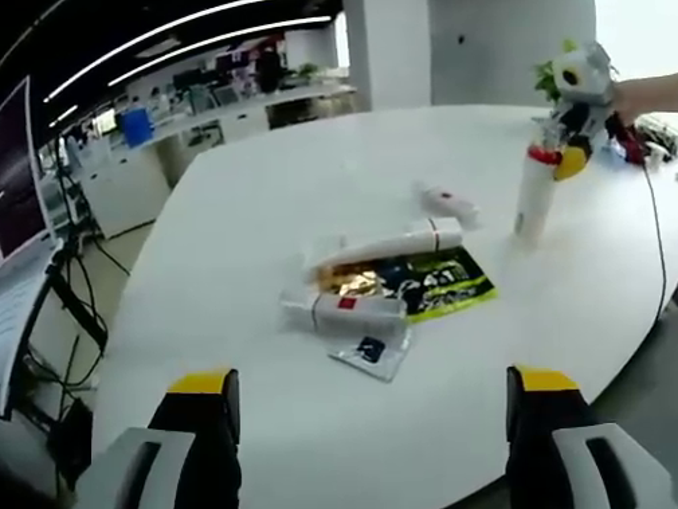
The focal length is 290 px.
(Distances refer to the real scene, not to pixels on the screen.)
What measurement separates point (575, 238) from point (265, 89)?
411.0cm

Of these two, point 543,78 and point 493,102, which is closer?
point 543,78

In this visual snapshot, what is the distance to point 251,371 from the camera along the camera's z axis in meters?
0.241

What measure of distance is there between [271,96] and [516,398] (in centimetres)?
314.3

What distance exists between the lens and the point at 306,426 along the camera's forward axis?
0.195 meters

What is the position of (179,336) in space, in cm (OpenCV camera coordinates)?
(-18.7, 9.4, 28.2)

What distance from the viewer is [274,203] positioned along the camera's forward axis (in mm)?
499

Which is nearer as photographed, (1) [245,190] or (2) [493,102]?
(1) [245,190]

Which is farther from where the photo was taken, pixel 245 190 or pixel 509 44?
pixel 509 44

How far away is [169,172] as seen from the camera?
8.192 ft

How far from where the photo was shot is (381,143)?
709mm

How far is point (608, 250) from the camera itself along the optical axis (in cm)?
27.5

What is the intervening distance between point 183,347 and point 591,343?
0.431 meters

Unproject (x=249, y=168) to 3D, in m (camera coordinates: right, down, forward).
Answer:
(-0.237, -0.221, 0.691)

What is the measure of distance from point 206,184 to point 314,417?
2.081 ft

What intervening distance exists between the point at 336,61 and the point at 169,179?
160.50 inches

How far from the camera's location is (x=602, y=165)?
20.05 inches

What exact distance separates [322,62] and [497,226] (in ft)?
18.734

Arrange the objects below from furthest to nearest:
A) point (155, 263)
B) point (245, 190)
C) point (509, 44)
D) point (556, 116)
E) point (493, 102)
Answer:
point (493, 102), point (509, 44), point (245, 190), point (155, 263), point (556, 116)

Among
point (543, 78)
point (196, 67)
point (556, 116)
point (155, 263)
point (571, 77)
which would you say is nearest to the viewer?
point (571, 77)

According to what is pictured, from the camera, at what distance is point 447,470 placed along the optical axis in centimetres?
14.8

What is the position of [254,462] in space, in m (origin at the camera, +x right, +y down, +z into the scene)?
(-0.070, 0.162, 0.171)

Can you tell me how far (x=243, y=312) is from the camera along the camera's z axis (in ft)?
0.991
